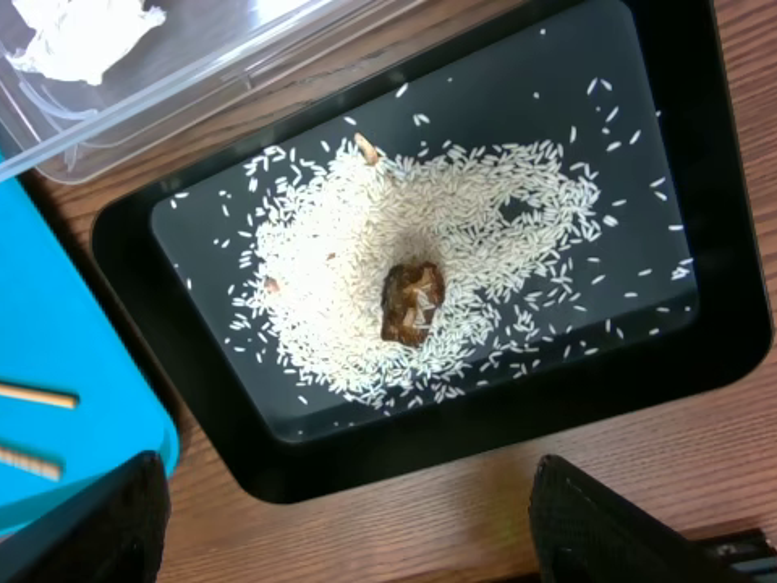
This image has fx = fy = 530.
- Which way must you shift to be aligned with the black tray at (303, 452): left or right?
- Left
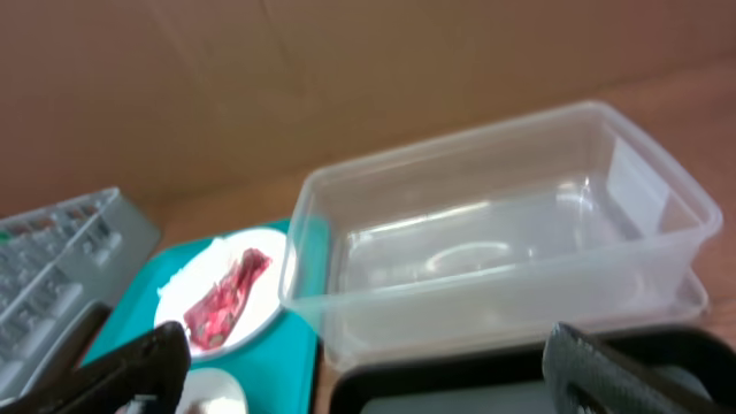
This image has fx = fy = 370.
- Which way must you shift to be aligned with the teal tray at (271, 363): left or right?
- Left
